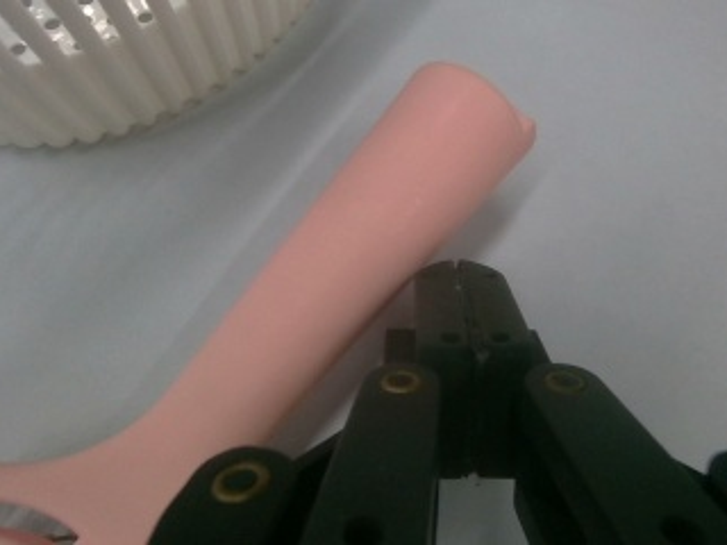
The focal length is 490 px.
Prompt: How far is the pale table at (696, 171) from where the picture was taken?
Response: The camera is 5.1 inches from the pale table at (696, 171).

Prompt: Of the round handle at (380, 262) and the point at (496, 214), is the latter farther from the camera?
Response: yep

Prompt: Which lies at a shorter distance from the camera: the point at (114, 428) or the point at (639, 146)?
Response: The point at (114, 428) is nearer the lens.

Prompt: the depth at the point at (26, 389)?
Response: It's 4.5 inches away.

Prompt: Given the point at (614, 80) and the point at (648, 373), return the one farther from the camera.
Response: My answer is the point at (614, 80).

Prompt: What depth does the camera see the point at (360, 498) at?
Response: Roughly 2.0 inches.

